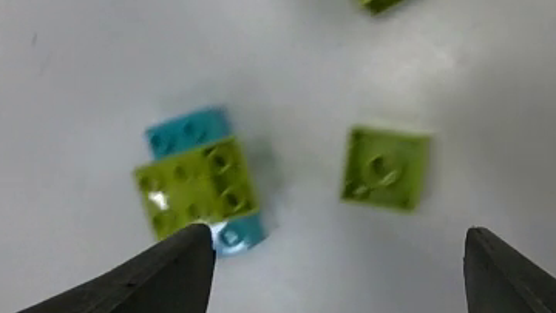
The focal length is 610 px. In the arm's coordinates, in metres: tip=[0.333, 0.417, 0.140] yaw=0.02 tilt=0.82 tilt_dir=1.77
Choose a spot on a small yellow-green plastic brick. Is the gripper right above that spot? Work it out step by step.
Small yellow-green plastic brick: pixel (385, 159)
Going straight down, the gripper lands at: (391, 195)
Error right in the picture ≈ -0.003 m
Error up in the picture ≈ 0.014 m
Picture right, in the arm's axes = (cos(yaw), sin(yaw)) = (cos(0.02), sin(0.02)) = (1.000, 0.020)
Picture up, in the arm's axes = (-sin(yaw), cos(yaw)) = (-0.020, 1.000)
Move = error right × picture right + error up × picture up = -0.003 × (1.000, 0.020) + 0.014 × (-0.020, 1.000) = (-0.003, 0.014) m
New position = tip + move = (0.333, 0.417) + (-0.003, 0.014) = (0.330, 0.431) m
Length of the move = √((-0.003)² + 0.014²) = 0.014 m
Lined up (within 0.02 m)? 0.014 < 0.02, so yes
